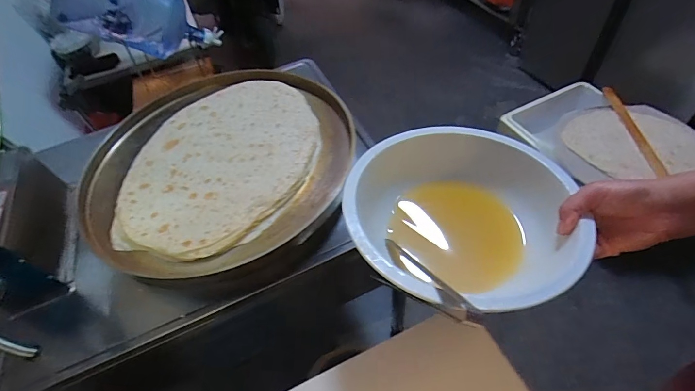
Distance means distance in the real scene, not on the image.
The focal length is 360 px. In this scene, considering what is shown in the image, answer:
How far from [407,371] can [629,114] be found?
140.6 cm

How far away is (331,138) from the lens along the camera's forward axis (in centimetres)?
81.9

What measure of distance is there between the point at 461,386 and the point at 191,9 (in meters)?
2.343

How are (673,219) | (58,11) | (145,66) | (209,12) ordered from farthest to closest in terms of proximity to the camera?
(209,12) → (145,66) → (58,11) → (673,219)

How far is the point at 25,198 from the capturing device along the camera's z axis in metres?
0.731

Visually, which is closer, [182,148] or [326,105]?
[182,148]

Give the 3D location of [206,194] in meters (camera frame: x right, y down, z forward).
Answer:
(-0.277, -0.002, 0.714)

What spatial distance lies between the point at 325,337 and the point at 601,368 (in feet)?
2.984

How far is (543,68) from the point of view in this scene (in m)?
1.947

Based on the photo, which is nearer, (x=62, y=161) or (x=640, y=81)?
(x=62, y=161)

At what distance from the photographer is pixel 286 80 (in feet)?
3.001

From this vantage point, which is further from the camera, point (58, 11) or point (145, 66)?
point (145, 66)

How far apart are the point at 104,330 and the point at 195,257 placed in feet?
1.136

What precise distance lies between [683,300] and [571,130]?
0.656m

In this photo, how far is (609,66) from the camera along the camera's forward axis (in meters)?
1.705

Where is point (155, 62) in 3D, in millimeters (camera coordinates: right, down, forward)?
(-710, -492, 1347)

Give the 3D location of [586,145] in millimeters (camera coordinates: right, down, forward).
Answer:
(873, -184, 1334)

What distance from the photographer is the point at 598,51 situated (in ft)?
5.444

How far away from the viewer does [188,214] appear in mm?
692

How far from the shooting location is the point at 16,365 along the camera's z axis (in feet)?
2.055

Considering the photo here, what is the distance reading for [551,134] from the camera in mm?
1453

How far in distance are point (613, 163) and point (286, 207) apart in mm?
1202

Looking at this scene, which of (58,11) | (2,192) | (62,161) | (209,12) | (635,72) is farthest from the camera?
(209,12)
